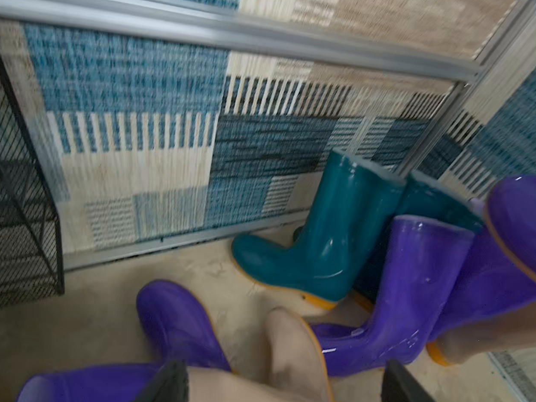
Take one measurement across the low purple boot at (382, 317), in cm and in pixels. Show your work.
Actual size ≈ 30.0 cm
Endpoints: (338, 376), (452, 225)
Apparent size = √((452 − 338)² + (376 − 225)²) = 189 px
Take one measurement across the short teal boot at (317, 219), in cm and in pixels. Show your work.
Actual size ≈ 26.7 cm
Endpoints: (279, 287), (354, 156)
Apparent size = √((354 − 279)² + (287 − 156)²) = 151 px
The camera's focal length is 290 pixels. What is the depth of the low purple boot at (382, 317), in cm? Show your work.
Depth = focal length × actual size ÷ apparent size = 290 × 30.0 ÷ 189 = 46.0 cm
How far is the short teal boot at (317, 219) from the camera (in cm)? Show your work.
Depth = focal length × actual size ÷ apparent size = 290 × 26.7 ÷ 151 = 51.3 cm
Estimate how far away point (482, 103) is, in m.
0.647
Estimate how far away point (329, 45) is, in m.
0.419
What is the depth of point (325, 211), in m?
0.489
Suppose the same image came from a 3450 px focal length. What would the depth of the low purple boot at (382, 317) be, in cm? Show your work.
Depth = focal length × actual size ÷ apparent size = 3450 × 30.0 ÷ 189 = 547.6 cm
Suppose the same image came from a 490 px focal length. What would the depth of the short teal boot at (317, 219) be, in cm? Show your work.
Depth = focal length × actual size ÷ apparent size = 490 × 26.7 ÷ 151 = 86.6 cm
